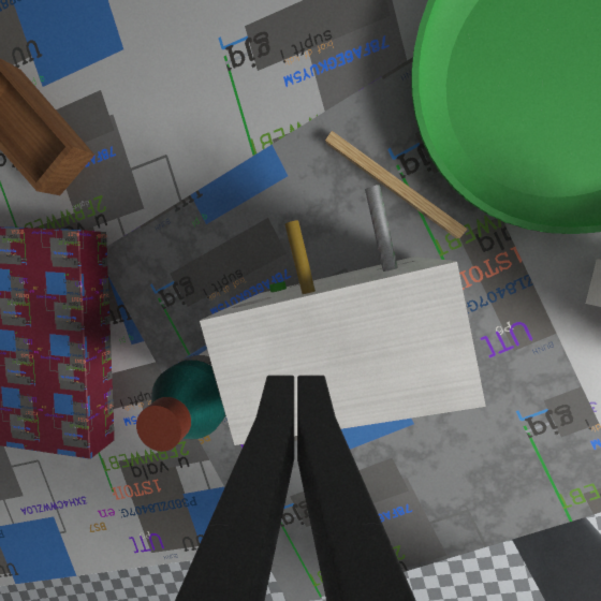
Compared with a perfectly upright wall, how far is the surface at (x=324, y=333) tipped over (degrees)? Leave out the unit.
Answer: 90
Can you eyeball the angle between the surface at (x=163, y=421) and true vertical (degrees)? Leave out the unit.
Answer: 90
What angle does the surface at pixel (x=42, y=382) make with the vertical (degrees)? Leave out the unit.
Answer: 90
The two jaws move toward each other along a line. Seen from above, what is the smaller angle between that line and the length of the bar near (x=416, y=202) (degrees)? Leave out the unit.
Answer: 36
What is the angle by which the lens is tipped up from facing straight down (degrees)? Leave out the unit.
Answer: 12
